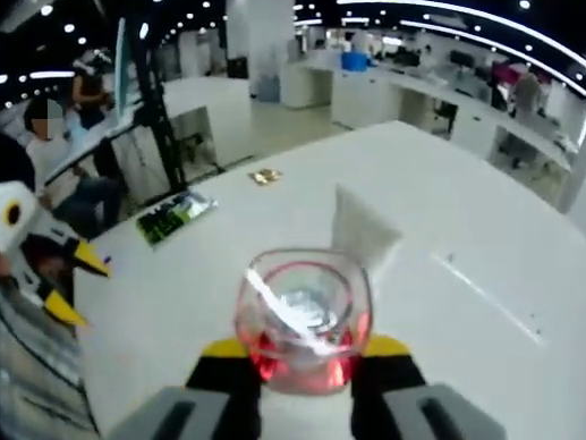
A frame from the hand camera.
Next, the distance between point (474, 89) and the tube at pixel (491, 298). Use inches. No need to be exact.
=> 137
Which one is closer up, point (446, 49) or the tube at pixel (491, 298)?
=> tube at pixel (491, 298)
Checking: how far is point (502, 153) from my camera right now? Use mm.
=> 1893
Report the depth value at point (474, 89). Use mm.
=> 2156
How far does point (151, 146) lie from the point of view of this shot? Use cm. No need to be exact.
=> 150
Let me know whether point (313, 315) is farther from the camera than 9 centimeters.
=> no
